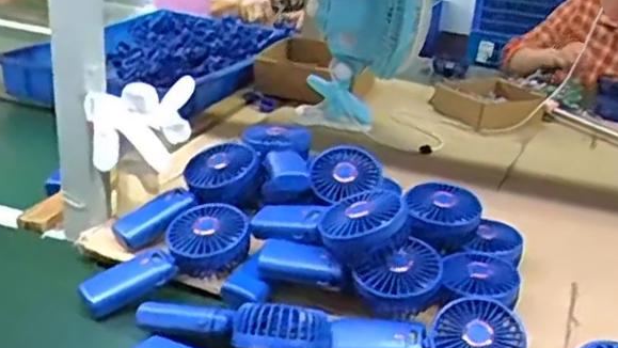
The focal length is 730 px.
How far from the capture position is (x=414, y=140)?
4.124 ft

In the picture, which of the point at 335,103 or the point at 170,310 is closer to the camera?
the point at 170,310

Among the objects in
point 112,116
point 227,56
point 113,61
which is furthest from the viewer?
point 113,61

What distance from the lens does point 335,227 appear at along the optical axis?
71.1 centimetres

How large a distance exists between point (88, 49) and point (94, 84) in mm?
39

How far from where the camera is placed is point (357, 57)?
124.5 centimetres

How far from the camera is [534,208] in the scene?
1.000 m

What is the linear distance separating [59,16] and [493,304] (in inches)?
21.09

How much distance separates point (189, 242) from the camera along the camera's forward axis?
779 millimetres

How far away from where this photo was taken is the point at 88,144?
835mm

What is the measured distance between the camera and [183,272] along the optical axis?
2.623 ft

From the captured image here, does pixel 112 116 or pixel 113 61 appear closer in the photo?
pixel 112 116

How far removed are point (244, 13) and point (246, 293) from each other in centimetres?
135.0

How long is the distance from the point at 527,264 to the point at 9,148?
888 mm

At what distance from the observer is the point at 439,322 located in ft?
2.260

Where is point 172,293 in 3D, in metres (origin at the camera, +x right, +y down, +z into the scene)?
(-0.143, 0.125, 0.780)

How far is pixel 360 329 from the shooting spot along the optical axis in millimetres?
704

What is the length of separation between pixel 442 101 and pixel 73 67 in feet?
2.528

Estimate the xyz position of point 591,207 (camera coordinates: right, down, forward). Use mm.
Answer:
(412, 49, 1046)

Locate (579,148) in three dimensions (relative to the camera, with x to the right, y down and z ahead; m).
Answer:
(0.468, -0.043, 1.243)

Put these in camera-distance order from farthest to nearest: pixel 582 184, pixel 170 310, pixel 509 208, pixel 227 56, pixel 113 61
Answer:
pixel 113 61 → pixel 227 56 → pixel 582 184 → pixel 509 208 → pixel 170 310

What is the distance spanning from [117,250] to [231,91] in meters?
0.546

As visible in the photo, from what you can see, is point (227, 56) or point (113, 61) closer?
point (227, 56)
